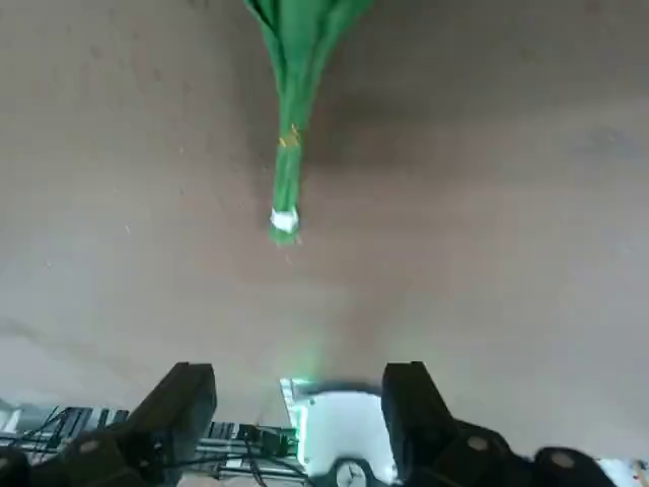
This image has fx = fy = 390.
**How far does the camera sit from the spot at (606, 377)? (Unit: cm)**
47.5 cm

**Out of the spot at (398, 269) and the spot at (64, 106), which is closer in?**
the spot at (64, 106)

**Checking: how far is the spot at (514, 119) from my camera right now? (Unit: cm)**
22.8 cm

